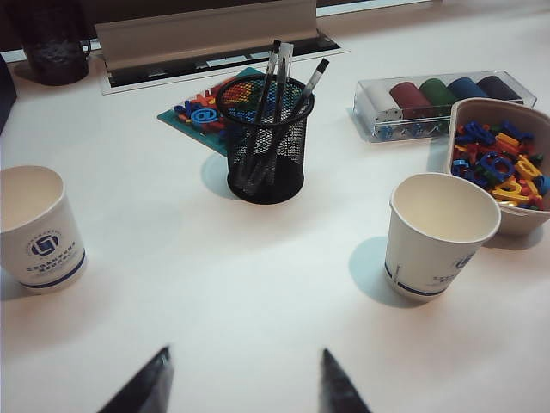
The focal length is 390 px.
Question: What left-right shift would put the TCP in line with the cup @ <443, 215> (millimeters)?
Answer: My estimate is 139 mm right.

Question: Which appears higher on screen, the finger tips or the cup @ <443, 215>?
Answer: In the photo, the cup @ <443, 215> appears higher than the finger tips.

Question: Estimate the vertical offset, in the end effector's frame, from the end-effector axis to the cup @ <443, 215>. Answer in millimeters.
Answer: It's 82 mm down in the gripper's frame.

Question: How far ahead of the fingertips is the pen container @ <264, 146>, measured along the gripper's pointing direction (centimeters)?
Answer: Around 26.7 cm forward.

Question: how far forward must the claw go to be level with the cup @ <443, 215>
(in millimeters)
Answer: About 214 mm along the axis.

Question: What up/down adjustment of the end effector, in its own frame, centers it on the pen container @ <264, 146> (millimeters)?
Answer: Shift 42 mm down.

